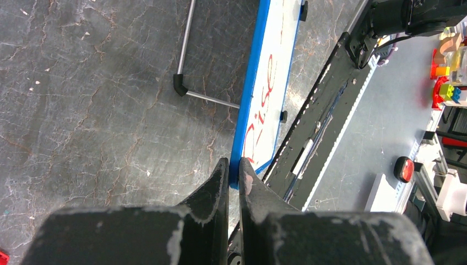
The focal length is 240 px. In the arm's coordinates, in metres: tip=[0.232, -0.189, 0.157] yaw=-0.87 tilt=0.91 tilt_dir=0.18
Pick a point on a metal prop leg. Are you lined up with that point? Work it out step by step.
Metal prop leg: at (182, 91)
Spot straight below the gripper: (165, 135)
Error right in the image ≈ 0.021 m
Error up in the image ≈ 0.050 m
Image right, in the arm's axes = (cos(yaw), sin(yaw)) = (cos(-0.87), sin(-0.87)) = (0.645, -0.764)
Image up, in the arm's axes = (-sin(yaw), cos(yaw)) = (0.764, 0.645)
Move = error right × image right + error up × image up = 0.021 × (0.645, -0.764) + 0.050 × (0.764, 0.645) = (0.052, 0.016) m
Target = tip + move = (0.232, -0.189) + (0.052, 0.016) = (0.284, -0.173) m
Distance to move = √(0.052² + 0.016²) = 0.054 m
Lined up (within 0.02 m)? 0.054 ≥ 0.02, so no
